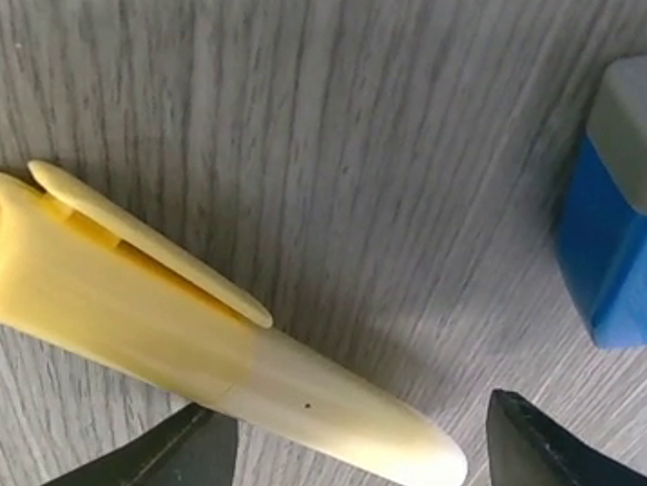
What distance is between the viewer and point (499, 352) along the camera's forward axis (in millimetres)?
156

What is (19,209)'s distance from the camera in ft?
0.273

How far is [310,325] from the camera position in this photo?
0.440 ft

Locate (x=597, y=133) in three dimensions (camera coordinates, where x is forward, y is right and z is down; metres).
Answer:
(0.101, 0.039, -0.016)

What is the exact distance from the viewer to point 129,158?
9.7 cm

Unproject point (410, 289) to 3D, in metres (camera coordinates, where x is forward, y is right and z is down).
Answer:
(0.131, 0.016, 0.009)

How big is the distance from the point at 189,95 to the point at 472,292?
6.9cm

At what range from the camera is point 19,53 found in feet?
0.272

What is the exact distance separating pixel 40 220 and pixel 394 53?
0.047 m

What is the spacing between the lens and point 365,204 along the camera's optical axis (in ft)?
0.365

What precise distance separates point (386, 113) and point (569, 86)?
0.027 meters

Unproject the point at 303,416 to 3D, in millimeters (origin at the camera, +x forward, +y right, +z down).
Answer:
(115, -3, 28)

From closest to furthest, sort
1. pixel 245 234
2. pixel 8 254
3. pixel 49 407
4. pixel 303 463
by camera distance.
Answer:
pixel 8 254 → pixel 245 234 → pixel 49 407 → pixel 303 463

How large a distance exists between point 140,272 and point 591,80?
2.65 inches

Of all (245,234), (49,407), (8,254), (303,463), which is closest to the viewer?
(8,254)

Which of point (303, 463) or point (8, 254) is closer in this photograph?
point (8, 254)

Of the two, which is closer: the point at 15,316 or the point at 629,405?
the point at 15,316

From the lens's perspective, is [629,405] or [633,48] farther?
[629,405]

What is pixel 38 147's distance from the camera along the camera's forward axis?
3.65 inches

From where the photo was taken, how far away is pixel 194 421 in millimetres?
116

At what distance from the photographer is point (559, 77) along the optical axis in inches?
3.89
